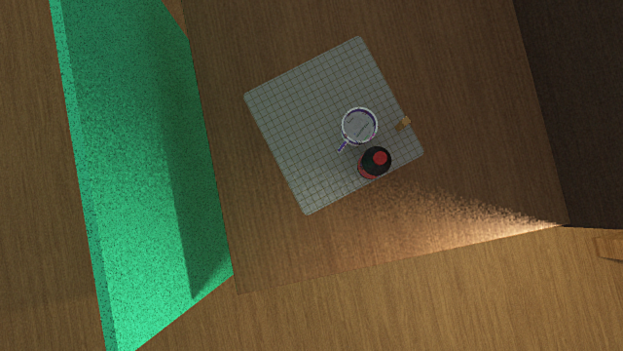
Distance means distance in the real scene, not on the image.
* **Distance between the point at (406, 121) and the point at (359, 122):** 13 centimetres
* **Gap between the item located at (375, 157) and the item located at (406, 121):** 8 centimetres
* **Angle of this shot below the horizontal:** 85°
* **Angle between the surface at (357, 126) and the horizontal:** 0°
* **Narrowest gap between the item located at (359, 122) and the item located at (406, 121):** 6 centimetres
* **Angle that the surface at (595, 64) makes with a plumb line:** 0°
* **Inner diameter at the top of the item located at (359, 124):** 8 centimetres
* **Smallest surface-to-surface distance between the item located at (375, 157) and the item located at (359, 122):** 2 centimetres
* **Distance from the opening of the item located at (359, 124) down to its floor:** 7 centimetres
